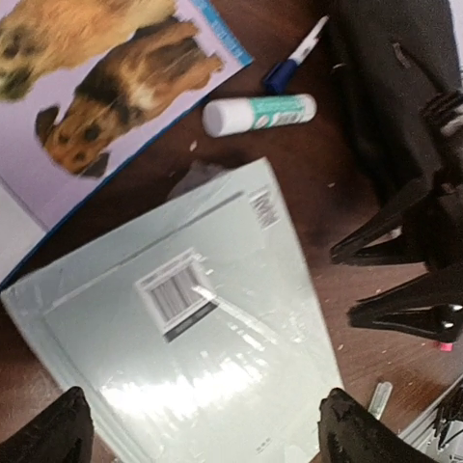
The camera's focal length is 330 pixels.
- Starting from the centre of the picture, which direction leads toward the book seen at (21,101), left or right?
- left
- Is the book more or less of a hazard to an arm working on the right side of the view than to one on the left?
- less
